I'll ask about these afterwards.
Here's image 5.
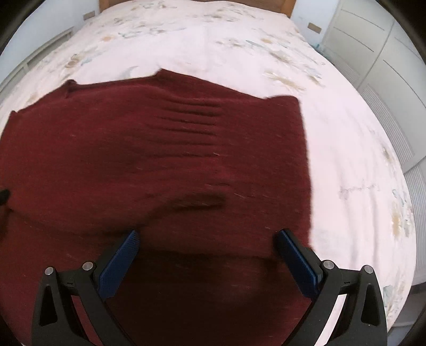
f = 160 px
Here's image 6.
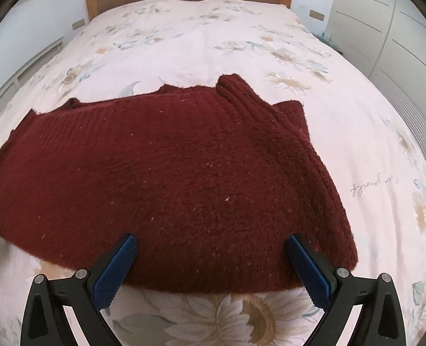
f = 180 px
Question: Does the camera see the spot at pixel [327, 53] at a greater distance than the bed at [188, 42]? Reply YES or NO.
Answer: YES.

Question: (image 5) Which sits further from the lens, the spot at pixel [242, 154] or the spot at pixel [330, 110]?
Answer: Probably the spot at pixel [330, 110].

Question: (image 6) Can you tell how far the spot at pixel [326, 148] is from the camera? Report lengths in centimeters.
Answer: Approximately 18.9 cm.

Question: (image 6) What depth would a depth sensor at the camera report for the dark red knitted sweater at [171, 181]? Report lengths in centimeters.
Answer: It's about 13.3 cm away.

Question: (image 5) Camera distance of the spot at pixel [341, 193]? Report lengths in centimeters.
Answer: About 14.1 cm from the camera.

